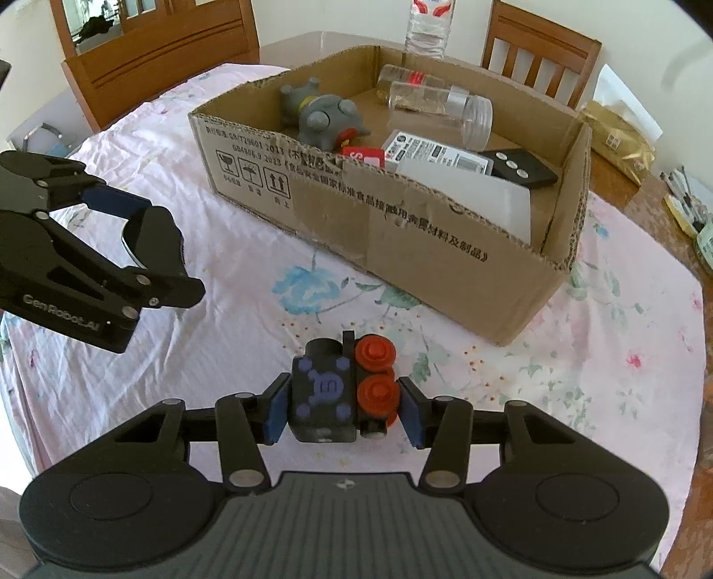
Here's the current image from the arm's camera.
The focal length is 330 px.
**With the gripper opened to 0.06 m, will the black toy train fit between the fingers? Reply YES or NO.**
YES

**Tell me which of the grey toy and the box is more distant from the lens. Answer in a sentence.**
The more distant is the grey toy.

